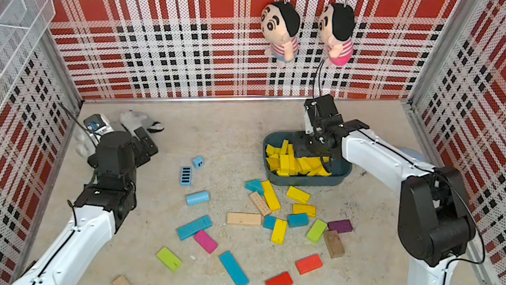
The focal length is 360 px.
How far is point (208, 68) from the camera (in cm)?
119.8
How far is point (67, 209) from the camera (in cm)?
98.8
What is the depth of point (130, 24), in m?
1.051
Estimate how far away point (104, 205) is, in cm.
59.1
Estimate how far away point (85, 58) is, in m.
1.143
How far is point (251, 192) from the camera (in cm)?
99.8
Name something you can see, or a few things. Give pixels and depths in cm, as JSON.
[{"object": "blue-shirt hanging plush doll", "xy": [280, 21], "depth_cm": 92.4}]
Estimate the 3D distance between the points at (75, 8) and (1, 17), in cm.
21.9
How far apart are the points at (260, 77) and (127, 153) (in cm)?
69.5
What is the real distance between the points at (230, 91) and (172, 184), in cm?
42.0
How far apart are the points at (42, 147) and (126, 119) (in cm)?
26.7
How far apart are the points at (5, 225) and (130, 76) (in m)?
0.575
